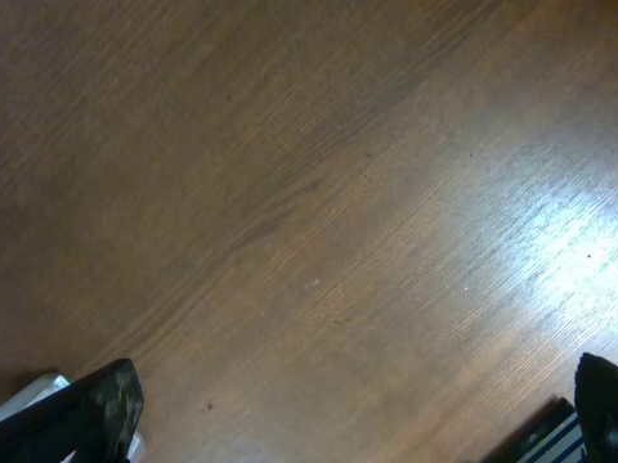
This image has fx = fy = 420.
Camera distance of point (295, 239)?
roughly 36.1 cm
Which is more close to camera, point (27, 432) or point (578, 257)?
point (27, 432)
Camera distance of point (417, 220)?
roughly 35.7 cm
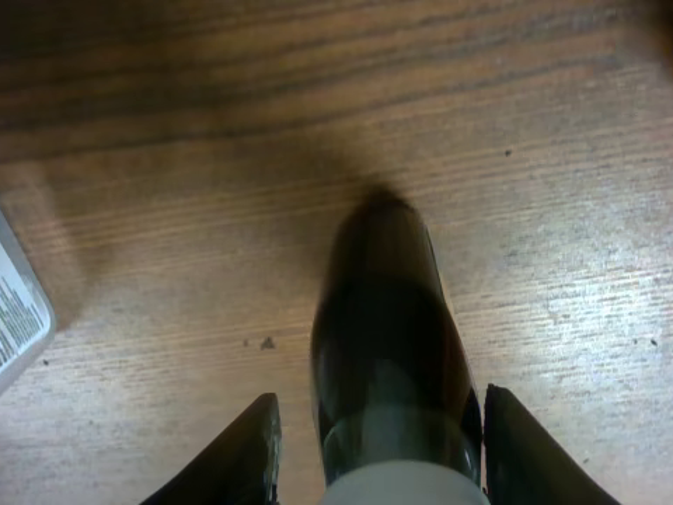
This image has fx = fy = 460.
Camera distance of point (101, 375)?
roughly 18.2 cm
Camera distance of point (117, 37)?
roughly 13.0 cm
